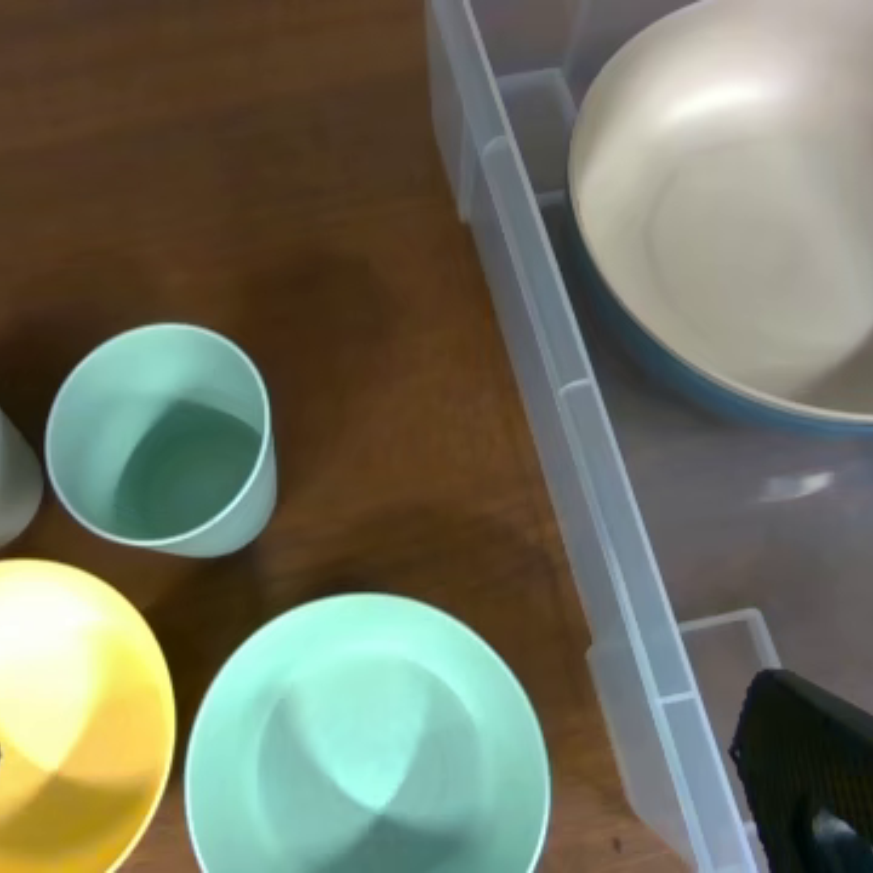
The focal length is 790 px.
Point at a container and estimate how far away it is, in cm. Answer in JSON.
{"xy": [726, 520], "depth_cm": 32.8}
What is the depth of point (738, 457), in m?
0.34
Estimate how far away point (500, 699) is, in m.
0.28
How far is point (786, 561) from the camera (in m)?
0.32
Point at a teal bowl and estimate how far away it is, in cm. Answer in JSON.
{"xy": [364, 760], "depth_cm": 30.2}
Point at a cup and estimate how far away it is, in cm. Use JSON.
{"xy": [161, 459], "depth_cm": 33.8}
